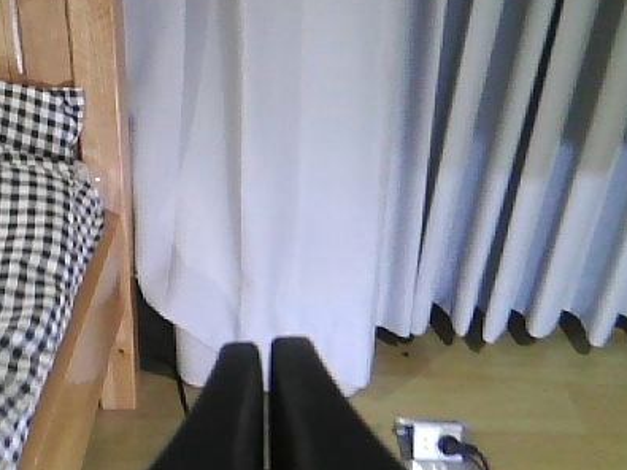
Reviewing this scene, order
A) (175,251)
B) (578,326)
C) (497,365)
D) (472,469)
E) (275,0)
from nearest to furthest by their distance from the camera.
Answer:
(275,0) < (175,251) < (472,469) < (497,365) < (578,326)

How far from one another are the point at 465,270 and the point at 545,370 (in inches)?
10.01

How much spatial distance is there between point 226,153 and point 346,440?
1.107m

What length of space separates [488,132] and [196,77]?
0.525 metres

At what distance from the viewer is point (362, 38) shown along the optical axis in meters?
1.132

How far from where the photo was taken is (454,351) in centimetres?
157.7

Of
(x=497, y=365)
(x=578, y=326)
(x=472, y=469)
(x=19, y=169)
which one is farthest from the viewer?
(x=578, y=326)

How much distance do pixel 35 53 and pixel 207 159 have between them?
11.72 inches

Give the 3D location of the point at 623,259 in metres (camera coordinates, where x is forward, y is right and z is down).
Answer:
(1.473, 0.554, 0.043)

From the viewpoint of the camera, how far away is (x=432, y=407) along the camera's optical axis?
144.6 cm

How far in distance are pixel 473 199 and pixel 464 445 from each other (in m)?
0.423

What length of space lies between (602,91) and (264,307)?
64.9cm

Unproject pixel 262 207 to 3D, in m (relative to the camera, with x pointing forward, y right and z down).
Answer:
(1.199, -0.078, -0.042)

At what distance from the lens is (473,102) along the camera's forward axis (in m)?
1.299

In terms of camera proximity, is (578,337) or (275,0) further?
(578,337)

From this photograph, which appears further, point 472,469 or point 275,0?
point 472,469

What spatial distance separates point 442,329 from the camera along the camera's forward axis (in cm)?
162.4

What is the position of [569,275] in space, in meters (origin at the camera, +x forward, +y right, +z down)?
(1.517, 0.473, 0.074)

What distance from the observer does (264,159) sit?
3.840 ft

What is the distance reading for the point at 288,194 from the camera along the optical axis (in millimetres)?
1222

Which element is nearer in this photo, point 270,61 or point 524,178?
point 270,61

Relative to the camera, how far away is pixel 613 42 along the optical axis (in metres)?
1.281

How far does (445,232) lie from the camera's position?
4.683 ft
